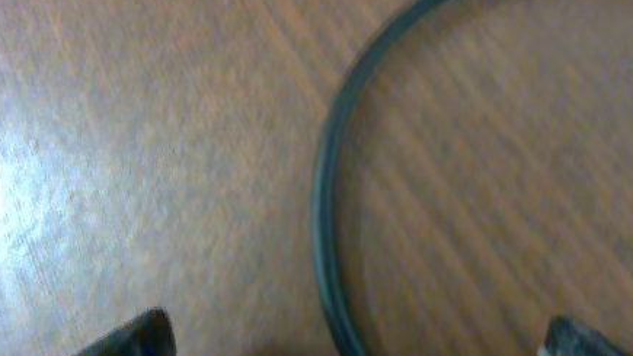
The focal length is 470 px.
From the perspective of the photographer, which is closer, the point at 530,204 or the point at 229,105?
the point at 530,204

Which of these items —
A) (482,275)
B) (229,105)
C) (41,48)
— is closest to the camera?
(482,275)

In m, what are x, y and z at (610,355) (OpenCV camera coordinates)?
(0.046, 0.028, 0.070)

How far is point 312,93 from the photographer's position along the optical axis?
0.129 m

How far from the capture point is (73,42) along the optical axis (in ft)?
0.496

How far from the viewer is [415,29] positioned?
0.129 metres

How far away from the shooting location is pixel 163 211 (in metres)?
0.126

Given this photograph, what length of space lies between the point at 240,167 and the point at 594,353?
0.293 ft

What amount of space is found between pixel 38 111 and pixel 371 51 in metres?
0.099

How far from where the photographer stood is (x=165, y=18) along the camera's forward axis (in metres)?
0.148

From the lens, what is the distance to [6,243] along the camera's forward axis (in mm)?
132

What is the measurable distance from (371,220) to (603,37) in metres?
0.078

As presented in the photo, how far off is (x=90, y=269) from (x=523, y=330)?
105 millimetres

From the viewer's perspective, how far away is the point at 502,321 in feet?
0.331

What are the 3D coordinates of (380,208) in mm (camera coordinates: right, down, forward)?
(16, 7, 115)

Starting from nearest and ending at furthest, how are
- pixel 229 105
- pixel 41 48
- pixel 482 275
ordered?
1. pixel 482 275
2. pixel 229 105
3. pixel 41 48

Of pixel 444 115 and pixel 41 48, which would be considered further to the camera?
pixel 41 48

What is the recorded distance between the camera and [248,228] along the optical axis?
0.394 feet

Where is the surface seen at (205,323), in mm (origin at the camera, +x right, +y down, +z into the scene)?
(-26, 34, 115)

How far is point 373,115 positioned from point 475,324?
57 millimetres

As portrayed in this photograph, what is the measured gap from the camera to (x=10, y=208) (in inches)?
5.34

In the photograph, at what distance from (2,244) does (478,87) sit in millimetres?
132

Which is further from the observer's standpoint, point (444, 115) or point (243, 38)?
point (243, 38)
